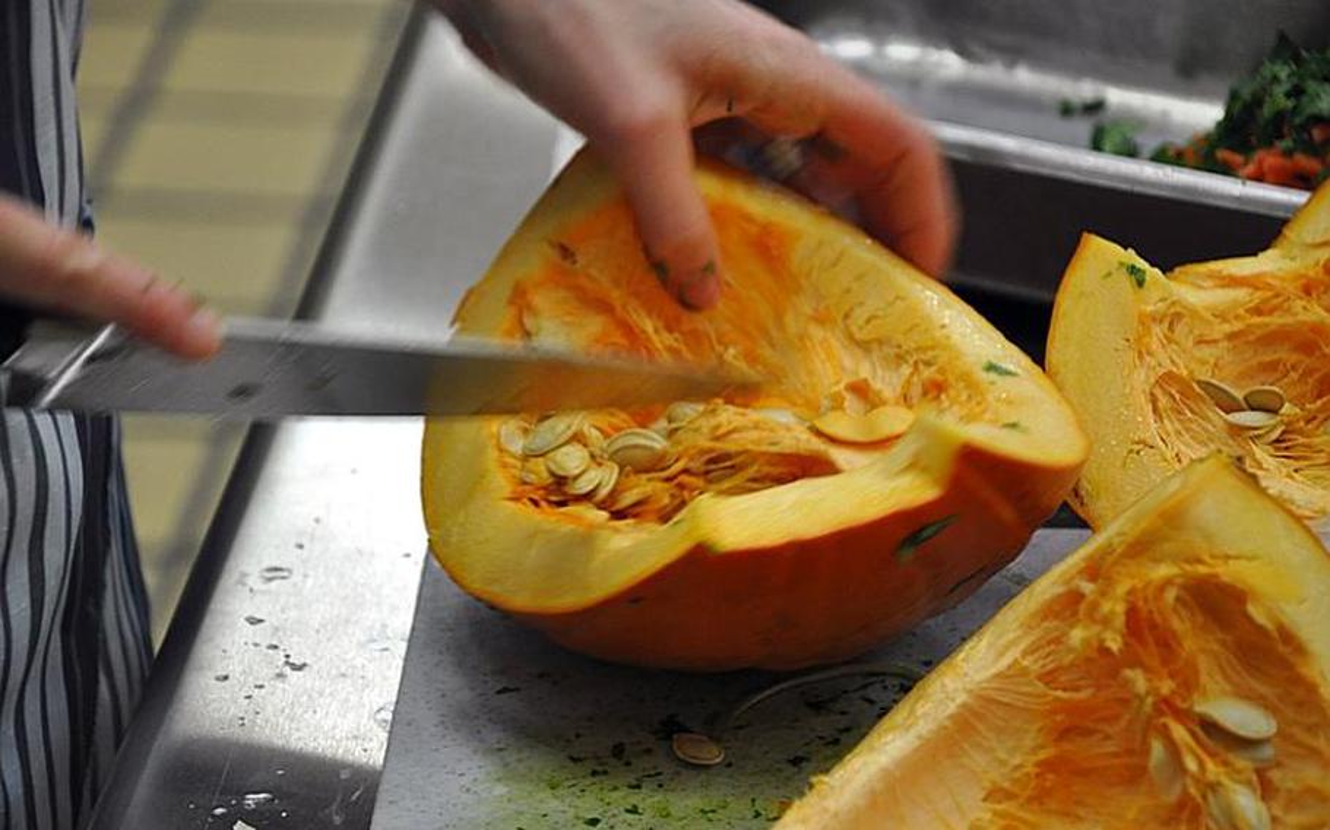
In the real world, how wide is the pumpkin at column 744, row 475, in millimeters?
About 220 millimeters across.
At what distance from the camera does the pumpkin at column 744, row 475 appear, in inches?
Maybe 35.1 inches.
